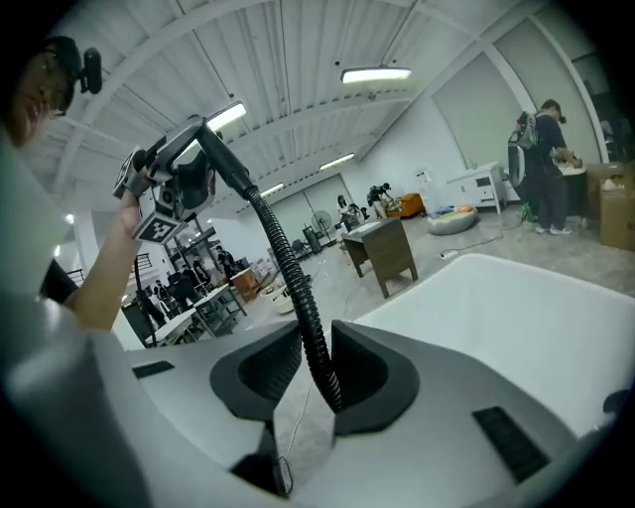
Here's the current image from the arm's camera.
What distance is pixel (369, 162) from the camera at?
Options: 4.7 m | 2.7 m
4.7 m
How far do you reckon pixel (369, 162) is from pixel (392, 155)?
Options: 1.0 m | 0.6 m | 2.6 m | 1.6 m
1.0 m
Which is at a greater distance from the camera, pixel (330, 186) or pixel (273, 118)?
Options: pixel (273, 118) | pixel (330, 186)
pixel (330, 186)
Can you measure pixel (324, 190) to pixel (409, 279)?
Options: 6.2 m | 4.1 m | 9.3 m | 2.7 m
4.1 m
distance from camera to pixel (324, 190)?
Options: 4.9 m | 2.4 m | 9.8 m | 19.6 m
4.9 m
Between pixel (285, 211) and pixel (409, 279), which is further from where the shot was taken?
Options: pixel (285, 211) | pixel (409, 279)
pixel (285, 211)
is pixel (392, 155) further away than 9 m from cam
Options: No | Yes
No
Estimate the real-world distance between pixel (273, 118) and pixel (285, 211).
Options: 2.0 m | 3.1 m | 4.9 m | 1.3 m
3.1 m
